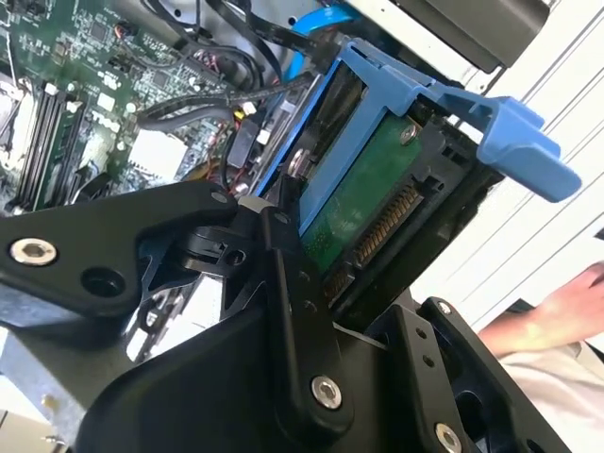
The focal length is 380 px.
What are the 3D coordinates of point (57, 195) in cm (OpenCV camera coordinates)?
(-24.8, -2.9, 37.7)

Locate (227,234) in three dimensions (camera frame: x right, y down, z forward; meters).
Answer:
(-0.021, 0.003, 0.107)

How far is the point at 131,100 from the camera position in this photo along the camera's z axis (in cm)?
34.2

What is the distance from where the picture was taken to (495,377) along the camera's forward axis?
3.74 inches

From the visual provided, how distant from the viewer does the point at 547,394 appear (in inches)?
22.89

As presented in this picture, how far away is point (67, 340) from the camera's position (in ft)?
0.213

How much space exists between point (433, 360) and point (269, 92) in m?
0.181

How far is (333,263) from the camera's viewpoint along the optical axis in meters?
0.110

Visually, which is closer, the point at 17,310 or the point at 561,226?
the point at 17,310

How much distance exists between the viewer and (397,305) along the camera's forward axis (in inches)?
4.21

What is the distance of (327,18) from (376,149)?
0.328 feet

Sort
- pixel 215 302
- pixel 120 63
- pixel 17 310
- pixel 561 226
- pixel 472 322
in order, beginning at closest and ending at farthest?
1. pixel 17 310
2. pixel 215 302
3. pixel 120 63
4. pixel 561 226
5. pixel 472 322

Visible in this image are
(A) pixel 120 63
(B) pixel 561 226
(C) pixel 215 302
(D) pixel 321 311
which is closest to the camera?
(D) pixel 321 311

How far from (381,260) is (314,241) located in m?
0.028

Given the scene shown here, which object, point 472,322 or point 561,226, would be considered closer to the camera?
point 561,226

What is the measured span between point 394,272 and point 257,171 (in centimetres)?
21.9

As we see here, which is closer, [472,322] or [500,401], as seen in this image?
[500,401]

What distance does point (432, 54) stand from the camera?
0.586 ft

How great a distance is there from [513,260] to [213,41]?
1.263 feet

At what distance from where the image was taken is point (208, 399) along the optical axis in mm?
62

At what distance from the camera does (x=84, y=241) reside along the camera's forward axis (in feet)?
0.237

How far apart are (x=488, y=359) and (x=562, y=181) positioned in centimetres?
5.3

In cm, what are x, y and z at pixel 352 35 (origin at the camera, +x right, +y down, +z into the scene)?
(2.7, -9.7, 19.0)
